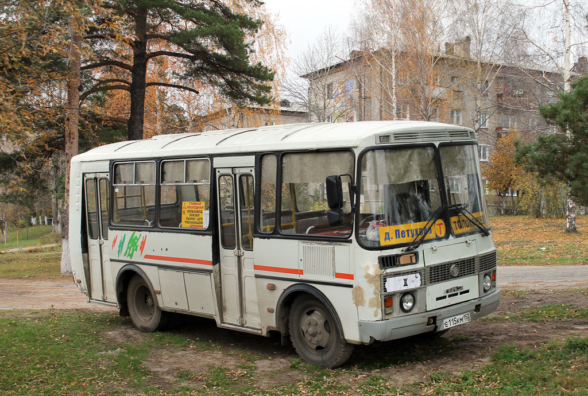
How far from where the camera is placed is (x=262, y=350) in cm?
827

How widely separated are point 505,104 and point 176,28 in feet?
58.4

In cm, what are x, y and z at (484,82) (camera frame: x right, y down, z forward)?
(1124, -683, 3541)

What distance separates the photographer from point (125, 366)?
7496 mm

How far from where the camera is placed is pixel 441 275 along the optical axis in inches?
269

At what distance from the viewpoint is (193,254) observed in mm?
8641

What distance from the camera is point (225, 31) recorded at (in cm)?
1731

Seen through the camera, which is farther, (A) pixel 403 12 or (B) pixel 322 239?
(A) pixel 403 12

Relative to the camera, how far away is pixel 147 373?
725 centimetres

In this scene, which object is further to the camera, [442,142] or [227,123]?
[227,123]

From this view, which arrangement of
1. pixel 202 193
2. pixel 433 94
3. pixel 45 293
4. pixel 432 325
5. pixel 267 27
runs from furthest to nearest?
pixel 433 94, pixel 267 27, pixel 45 293, pixel 202 193, pixel 432 325

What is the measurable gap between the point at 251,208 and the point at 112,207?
11.3 feet

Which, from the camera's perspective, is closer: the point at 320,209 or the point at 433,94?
the point at 320,209

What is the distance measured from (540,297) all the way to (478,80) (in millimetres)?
27946

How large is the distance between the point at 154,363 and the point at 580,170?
19.2 ft

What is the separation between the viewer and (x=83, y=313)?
11.8 metres

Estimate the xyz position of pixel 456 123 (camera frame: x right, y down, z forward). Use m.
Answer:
(13.08, -6.02, 48.19)

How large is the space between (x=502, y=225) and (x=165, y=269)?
2572 centimetres

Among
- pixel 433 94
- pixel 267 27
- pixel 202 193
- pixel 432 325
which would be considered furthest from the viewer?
pixel 433 94

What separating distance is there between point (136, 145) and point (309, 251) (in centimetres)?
454

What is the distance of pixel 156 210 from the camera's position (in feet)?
30.7

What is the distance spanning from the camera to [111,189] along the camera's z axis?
10.3 meters

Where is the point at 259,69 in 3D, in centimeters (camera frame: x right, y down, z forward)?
(-110, -412, 1923)
